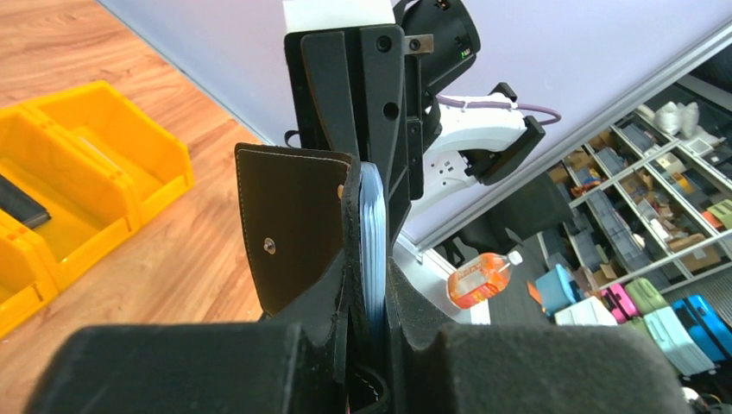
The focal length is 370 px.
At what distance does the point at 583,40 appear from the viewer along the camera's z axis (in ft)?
2.29

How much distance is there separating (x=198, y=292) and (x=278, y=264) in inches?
15.59

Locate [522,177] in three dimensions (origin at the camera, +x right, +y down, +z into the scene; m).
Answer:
(0.342, -0.077, 0.849)

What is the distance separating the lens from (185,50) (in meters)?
0.81

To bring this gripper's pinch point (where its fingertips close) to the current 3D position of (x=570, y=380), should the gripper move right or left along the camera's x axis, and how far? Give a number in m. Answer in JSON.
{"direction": "right", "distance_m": 0.017}

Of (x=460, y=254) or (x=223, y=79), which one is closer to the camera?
(x=223, y=79)

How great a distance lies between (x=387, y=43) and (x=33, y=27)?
699 mm

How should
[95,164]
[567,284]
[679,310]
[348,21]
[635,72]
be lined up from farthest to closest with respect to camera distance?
1. [567,284]
2. [679,310]
3. [635,72]
4. [95,164]
5. [348,21]

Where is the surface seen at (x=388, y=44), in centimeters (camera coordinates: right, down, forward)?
(0.7, -8.0, 17.9)

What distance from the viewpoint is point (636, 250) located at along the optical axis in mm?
4145

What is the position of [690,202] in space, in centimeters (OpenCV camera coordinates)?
(355.1, -9.7, 411.9)

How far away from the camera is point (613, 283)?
13.243 feet

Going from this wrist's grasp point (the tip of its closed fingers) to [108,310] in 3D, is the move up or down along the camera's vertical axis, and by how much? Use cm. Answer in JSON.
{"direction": "down", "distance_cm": 9.7}

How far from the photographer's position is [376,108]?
0.18m

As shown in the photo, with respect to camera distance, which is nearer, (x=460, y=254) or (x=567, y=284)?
(x=460, y=254)

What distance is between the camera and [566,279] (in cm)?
408.7

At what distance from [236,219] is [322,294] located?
585 mm

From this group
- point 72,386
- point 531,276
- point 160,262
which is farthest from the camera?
point 531,276

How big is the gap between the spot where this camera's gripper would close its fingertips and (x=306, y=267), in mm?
41

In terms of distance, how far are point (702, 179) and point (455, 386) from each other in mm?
5595

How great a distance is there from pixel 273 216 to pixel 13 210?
1.330ft

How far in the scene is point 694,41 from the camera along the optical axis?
2.199ft

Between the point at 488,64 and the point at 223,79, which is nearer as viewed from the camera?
the point at 488,64

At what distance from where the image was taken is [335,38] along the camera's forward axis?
175 millimetres

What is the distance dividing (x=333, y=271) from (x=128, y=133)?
1.834 feet

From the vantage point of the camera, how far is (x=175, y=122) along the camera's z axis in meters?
0.67

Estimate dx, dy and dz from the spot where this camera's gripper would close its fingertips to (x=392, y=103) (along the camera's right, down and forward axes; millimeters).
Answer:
(10, -70, 31)
